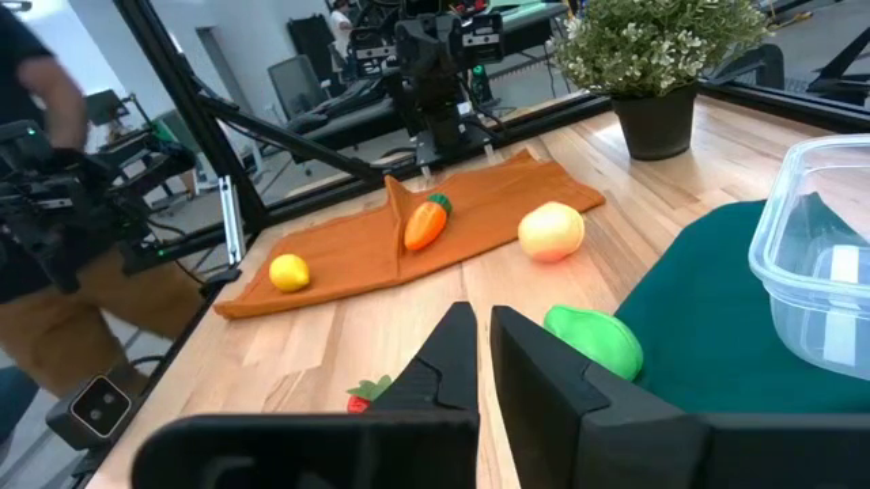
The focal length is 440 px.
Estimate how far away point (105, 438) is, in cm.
37.9
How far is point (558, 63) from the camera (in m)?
0.490
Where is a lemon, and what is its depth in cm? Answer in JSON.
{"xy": [288, 269], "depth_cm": 50.2}
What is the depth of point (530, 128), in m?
0.716
